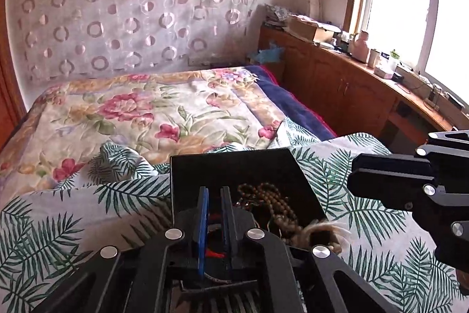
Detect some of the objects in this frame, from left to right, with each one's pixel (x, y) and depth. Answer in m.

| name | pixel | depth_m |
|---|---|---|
| brown bead necklace | [267, 194] | 0.220 |
| blue plastic bag | [273, 54] | 1.682 |
| black box | [278, 167] | 0.223 |
| wooden cabinet | [298, 69] | 1.613 |
| cardboard box | [311, 31] | 1.375 |
| wooden cabinet | [326, 81] | 1.364 |
| pink vase | [360, 51] | 1.189 |
| wooden cabinet | [365, 107] | 1.092 |

